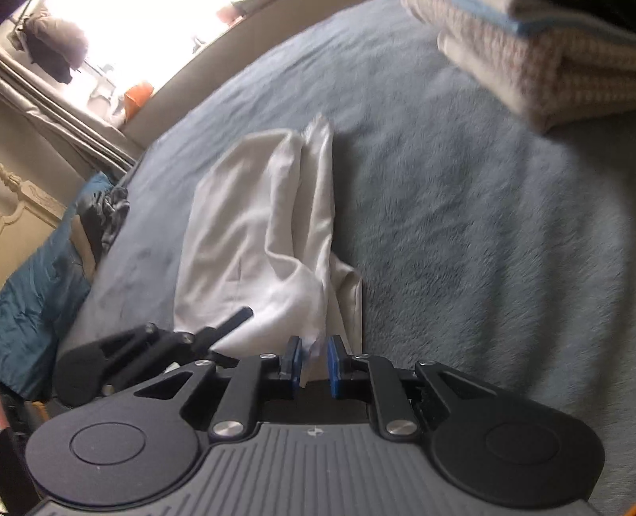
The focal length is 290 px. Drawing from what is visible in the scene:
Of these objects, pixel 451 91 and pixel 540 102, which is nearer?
pixel 540 102

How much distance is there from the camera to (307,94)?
378 millimetres

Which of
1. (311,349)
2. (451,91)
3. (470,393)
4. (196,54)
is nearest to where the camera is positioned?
(470,393)

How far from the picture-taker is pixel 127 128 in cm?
142.0

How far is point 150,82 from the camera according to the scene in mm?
1360

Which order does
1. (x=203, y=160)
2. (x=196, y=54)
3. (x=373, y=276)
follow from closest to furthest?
(x=373, y=276)
(x=203, y=160)
(x=196, y=54)

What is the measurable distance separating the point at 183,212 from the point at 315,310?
1.161ft

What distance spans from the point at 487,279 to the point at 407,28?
1.491 ft

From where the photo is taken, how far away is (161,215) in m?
0.470

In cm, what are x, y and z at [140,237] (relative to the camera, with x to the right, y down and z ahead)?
(-33.8, -6.7, 49.4)

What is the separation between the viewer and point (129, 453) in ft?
0.139

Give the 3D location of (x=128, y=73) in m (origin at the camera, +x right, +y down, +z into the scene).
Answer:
(-1.473, -1.559, 1.574)

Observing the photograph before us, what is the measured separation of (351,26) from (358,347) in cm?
63.2

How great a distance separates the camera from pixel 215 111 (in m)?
0.620

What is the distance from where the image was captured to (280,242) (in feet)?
0.677

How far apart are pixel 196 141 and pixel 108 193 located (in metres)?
0.486

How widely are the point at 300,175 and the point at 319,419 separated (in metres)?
0.194

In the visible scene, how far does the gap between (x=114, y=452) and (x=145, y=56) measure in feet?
8.385

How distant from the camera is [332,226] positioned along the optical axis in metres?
0.216

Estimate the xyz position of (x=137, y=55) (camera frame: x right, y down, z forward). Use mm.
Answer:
(-1360, -1653, 1481)

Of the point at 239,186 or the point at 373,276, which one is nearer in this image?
the point at 373,276

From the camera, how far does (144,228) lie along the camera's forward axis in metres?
0.500

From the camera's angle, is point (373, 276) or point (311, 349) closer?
point (311, 349)
